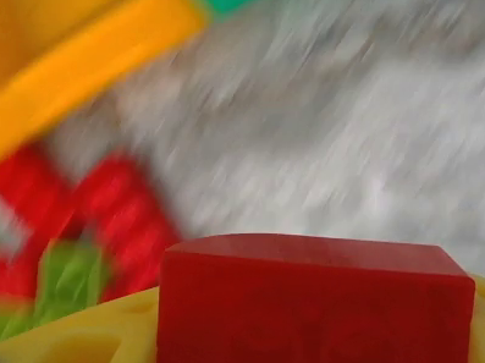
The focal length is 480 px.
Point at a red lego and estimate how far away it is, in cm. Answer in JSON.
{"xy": [279, 323], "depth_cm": 6.5}
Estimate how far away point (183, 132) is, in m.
0.251
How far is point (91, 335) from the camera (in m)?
0.071
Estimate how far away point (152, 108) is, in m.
0.256
